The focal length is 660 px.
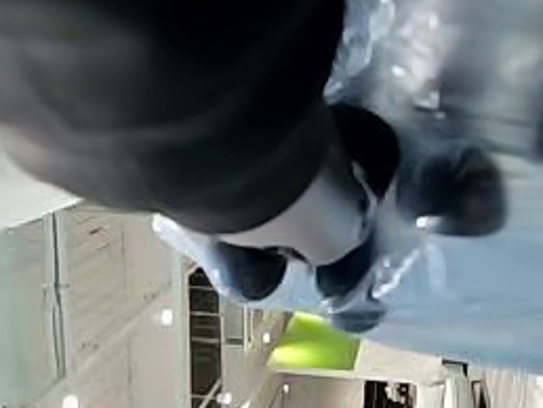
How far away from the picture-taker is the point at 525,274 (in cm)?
11.8

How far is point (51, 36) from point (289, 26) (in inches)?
0.70

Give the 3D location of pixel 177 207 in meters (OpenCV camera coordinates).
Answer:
(-0.009, 0.000, 0.062)

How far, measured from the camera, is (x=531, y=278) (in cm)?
11.9

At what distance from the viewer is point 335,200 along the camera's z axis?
0.08 meters

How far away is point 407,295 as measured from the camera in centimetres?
12.0

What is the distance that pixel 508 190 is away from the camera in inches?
4.29

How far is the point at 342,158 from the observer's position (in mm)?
81

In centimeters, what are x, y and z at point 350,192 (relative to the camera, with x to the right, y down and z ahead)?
(1.0, -0.1, 8.6)

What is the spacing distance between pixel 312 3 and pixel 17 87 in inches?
0.92

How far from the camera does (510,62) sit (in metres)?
0.10

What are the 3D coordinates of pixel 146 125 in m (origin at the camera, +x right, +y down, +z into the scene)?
(-0.009, -0.006, 0.052)

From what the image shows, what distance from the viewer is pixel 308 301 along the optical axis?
0.13 metres

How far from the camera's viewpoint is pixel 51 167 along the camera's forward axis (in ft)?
0.19

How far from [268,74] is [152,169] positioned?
0.041ft
